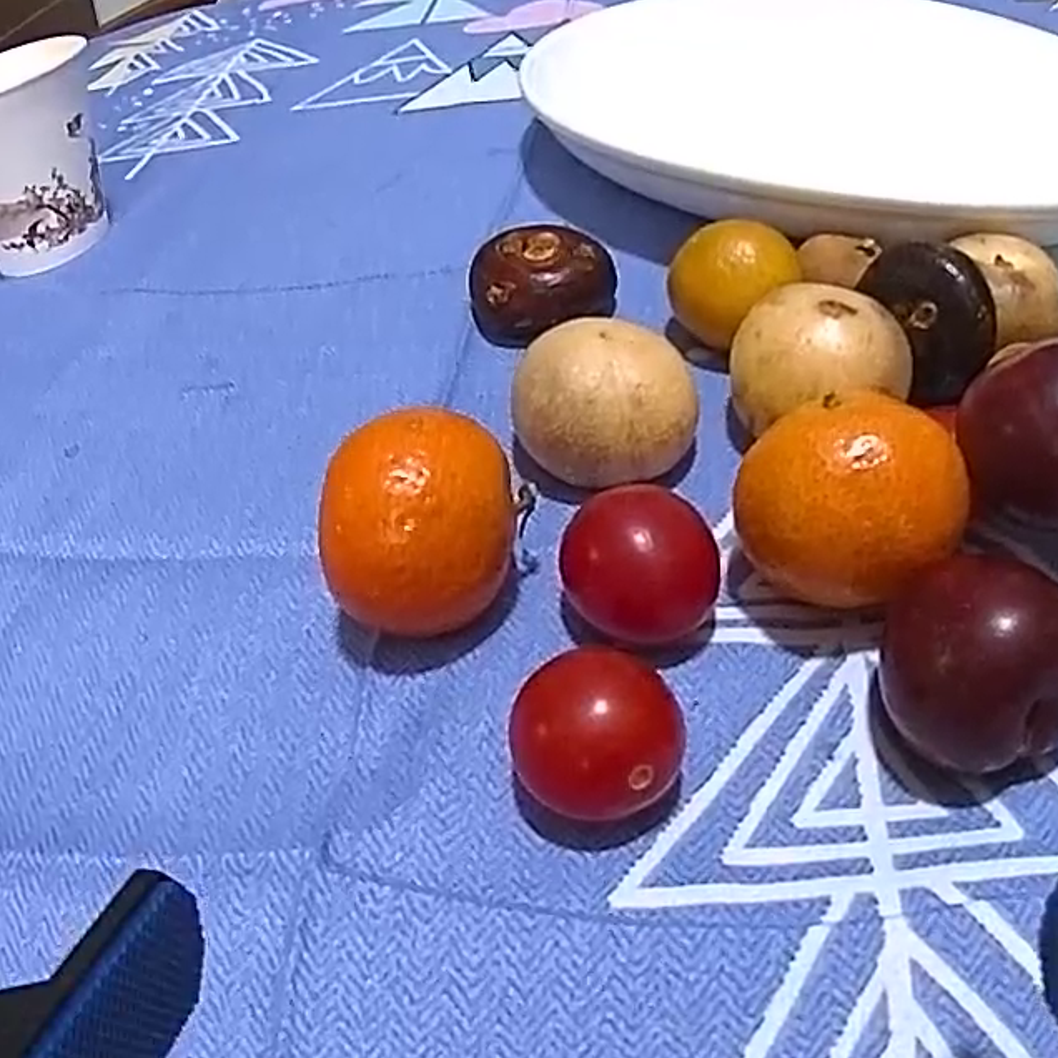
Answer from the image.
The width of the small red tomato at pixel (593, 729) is 3 centimeters.
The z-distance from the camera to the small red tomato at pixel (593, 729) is 17 centimeters.
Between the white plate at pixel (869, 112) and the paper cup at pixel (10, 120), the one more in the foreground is the paper cup.
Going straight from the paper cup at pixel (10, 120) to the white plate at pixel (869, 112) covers 34 centimeters.
